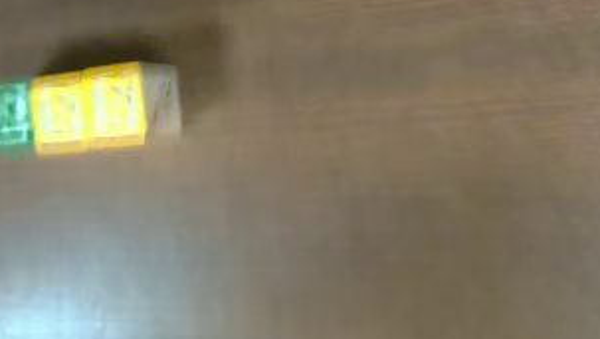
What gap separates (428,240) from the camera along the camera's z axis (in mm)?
272

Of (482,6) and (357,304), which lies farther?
(357,304)

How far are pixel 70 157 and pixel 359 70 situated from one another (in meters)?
0.159

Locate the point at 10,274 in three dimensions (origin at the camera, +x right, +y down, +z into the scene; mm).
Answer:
(-162, 59, 355)

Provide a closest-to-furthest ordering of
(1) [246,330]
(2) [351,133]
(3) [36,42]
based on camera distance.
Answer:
(2) [351,133]
(1) [246,330]
(3) [36,42]

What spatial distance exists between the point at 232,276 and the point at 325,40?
0.118 meters

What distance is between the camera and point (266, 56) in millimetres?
288

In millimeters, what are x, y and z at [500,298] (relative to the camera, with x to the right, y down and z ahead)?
(82, 53, 264)

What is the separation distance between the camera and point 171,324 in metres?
0.321

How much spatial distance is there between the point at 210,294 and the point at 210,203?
0.148ft

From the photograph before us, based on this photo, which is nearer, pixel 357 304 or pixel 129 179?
pixel 357 304

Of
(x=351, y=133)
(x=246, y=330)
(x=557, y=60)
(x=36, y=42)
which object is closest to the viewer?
(x=557, y=60)

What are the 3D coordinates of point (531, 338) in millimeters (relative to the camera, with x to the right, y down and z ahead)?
(95, 69, 261)

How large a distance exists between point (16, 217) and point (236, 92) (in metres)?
0.150

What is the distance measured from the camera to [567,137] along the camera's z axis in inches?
9.80

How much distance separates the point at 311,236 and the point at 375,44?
8.8 centimetres

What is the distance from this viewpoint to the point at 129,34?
311 mm

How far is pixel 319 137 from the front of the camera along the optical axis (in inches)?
11.16

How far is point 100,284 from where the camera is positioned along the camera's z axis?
13.15 inches

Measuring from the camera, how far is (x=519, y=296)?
26.1 cm

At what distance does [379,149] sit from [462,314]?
7.8 centimetres

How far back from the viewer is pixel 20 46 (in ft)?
1.099
